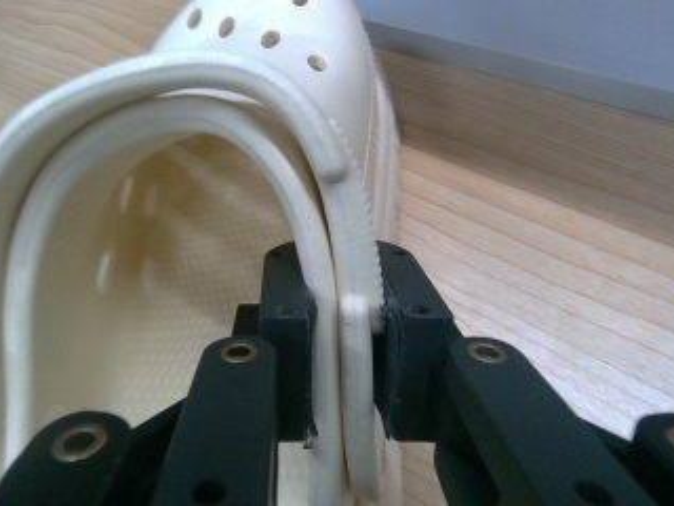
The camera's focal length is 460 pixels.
The point at (346, 85) is how far from the camera, in centimetres? Roughly is fine. Return JSON.
Answer: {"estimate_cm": 12}
The point at (413, 182) is how far from the camera, in centimetres? Roughly is fine. Return JSON.
Answer: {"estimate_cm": 18}
The point at (112, 110) is how far from the camera, in centimetres? Roughly is fine. Return JSON.
Answer: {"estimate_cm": 8}
The point at (658, 235) is how far from the camera, in centimetres? Roughly is fine. Return JSON.
Answer: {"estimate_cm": 15}
The point at (399, 70) is how far from the camera, in centimetres? Roughly is fine. Return JSON.
Answer: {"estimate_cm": 21}
The point at (409, 308) is how far from the camera, in centimetres? Roughly is fine. Return JSON.
Answer: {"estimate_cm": 8}
At what distance from the camera does the point at (496, 72) appear, in centimetres? Roughly is fine. Return JSON.
Answer: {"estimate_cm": 20}
I'd like to know the distance between the point at (399, 70) and the point at (112, 110). (in centimetres) Roughly is fine. Return JSON.
Answer: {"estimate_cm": 15}
